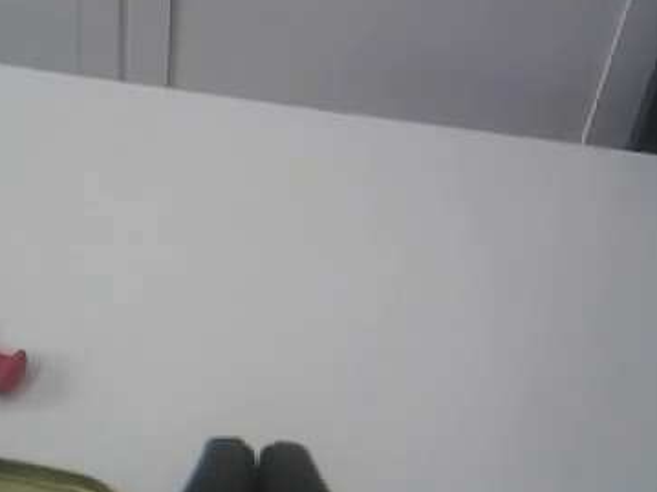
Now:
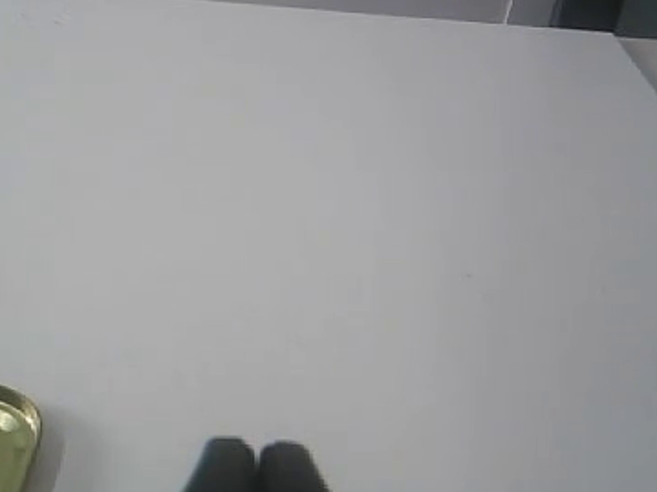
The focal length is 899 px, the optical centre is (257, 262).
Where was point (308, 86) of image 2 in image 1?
[390, 197]
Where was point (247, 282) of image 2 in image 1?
[325, 390]
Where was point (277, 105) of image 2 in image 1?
[359, 214]
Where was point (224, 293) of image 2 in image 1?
[302, 399]
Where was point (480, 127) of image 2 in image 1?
[557, 248]
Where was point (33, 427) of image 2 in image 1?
out of view
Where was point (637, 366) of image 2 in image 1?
out of view
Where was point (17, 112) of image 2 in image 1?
[117, 208]
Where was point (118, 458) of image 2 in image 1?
out of view
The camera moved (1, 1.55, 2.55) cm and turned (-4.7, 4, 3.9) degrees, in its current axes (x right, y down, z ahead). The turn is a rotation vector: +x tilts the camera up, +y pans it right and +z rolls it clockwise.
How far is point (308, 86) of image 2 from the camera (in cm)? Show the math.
Match in image 1: (390, 197)
Lens distortion: small
Without the rotation = (390, 197) rotated by (4.7, -4, -3.9) degrees = (320, 116)
Shift in y = 116 - 86 = 30 px
Pixels from centre = 116 - 262 = -146 px
Depth = (focal length · move down - pixels from centre · move ahead) / shift = (899 · 1.55 - (-146) · 2.55) / 30 = (1393.45 - (-372.3)) / 30 = 1765.75 / 30 = 58.9 cm
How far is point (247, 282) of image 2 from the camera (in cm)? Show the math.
Match in image 1: (325, 390)
Lens distortion: small
Without the rotation = (325, 390) rotated by (4.7, -4, -3.9) degrees = (268, 312)
Shift in y = 312 - 282 = 30 px
Pixels from centre = 312 - 262 = 50 px
Depth = (focal length · move down - pixels from centre · move ahead) / shift = (899 · 1.55 - 50 · 2.55) / 30 = (1393.45 - 127.5) / 30 = 1265.95 / 30 = 42.2 cm
